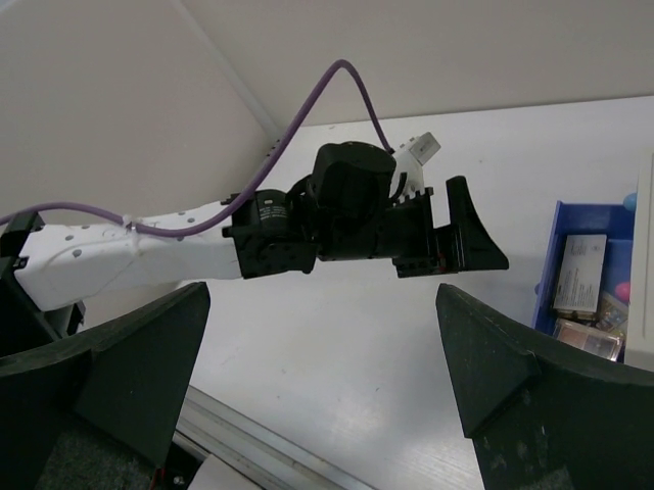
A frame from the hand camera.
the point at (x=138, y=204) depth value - 34.6 inches.
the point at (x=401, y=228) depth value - 16.3 inches.
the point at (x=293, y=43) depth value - 34.1 inches.
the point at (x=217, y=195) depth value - 40.7 inches.
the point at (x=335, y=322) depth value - 25.5 inches.
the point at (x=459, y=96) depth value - 31.2 inches.
